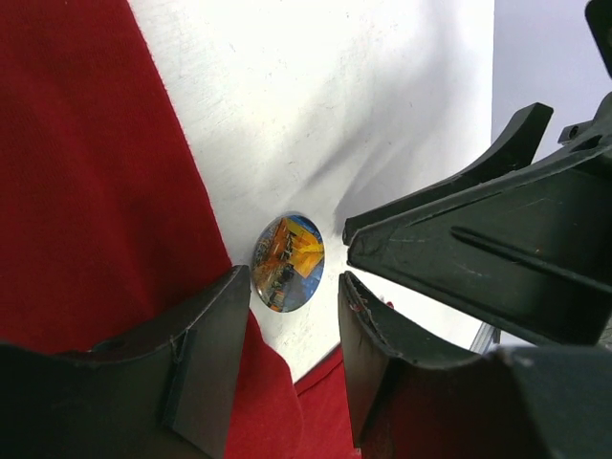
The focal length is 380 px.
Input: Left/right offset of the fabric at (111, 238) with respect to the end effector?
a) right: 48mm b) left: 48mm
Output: b)
